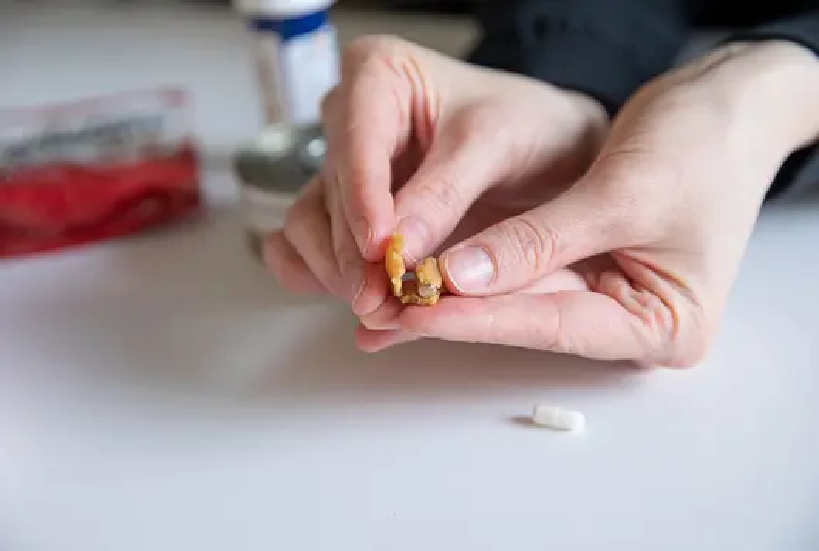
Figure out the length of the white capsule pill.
I'd put the white capsule pill at 0.7 in.
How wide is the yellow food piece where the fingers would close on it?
Maybe 0.6 in.
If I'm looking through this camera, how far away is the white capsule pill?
About 17.9 in from the camera.
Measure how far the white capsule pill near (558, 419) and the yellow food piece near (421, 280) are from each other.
2.6 in
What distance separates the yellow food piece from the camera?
16.9 in or so.
